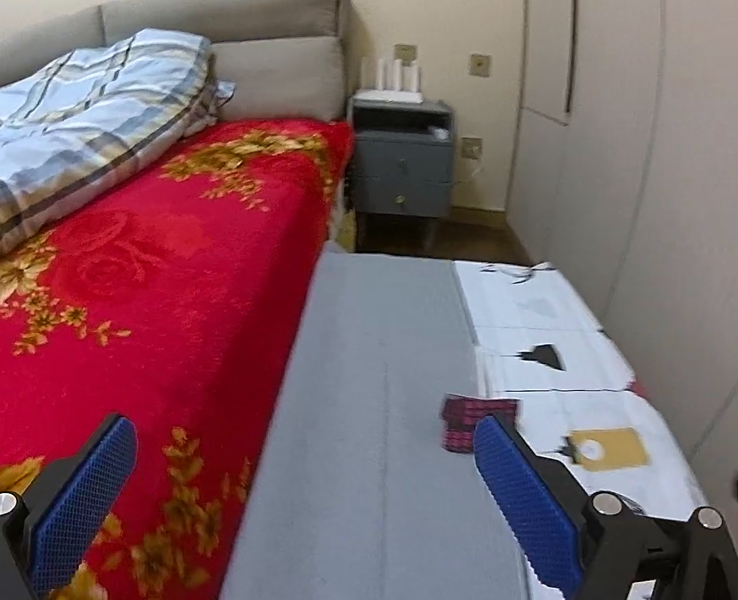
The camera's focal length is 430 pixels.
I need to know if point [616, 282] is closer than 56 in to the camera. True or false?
true
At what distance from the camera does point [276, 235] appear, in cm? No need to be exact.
56 cm
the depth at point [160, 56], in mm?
969 mm
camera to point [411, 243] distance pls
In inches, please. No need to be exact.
60 in
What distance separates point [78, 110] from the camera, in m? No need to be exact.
0.80 m
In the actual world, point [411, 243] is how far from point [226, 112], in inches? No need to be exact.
31 in
